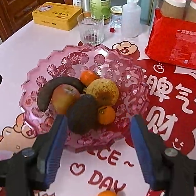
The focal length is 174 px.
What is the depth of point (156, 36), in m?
0.441
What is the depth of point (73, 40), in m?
0.571
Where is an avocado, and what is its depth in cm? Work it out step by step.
Position in the image: (82, 114)
Edge pixels: (80, 135), (83, 94)
Size in the image = √((83 − 80)² + (135 − 94)²) = 41 px
Real size ≈ 8.0 cm
Depth = focal length × real size ÷ size in the image = 174 × 8.0 ÷ 41 = 34.0 cm
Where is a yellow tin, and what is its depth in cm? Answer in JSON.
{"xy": [57, 16], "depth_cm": 59.8}
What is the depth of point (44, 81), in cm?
40.9
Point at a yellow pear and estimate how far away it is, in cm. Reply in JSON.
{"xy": [102, 88], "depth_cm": 36.1}
